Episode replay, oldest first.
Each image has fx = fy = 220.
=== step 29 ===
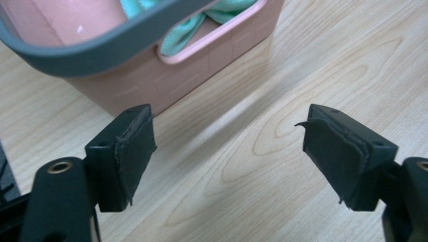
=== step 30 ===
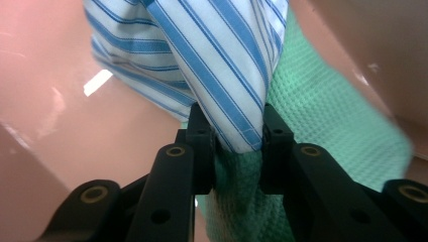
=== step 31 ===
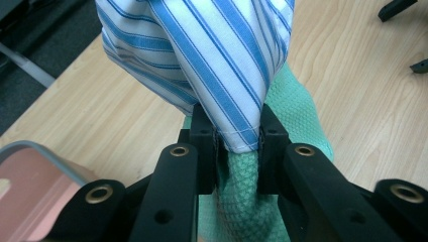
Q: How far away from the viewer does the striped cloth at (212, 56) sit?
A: 0.078 meters.
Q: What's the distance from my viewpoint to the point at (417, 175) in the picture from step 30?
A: 0.117 meters.
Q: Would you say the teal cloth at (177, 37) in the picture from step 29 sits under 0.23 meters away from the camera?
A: Yes.
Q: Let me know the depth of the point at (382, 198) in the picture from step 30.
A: 0.063 meters.
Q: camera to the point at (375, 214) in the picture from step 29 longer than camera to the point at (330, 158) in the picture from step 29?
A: Yes.
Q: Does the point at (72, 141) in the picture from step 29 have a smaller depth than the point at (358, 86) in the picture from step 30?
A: No.
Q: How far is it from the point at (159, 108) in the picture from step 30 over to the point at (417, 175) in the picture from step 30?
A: 0.142 meters.
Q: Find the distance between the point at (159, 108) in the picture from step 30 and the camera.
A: 0.111 meters.
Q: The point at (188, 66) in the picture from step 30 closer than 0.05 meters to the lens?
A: No.
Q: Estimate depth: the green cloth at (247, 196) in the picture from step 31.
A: 0.085 meters.
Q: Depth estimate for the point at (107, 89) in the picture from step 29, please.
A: 0.119 meters.
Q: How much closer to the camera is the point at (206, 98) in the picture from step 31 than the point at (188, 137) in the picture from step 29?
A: 0.083 meters.
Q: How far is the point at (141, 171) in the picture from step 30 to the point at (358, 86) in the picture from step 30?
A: 0.129 meters.
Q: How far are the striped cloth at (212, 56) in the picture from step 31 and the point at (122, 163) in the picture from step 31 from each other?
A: 0.269 meters.
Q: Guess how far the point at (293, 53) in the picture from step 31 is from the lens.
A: 0.325 meters.
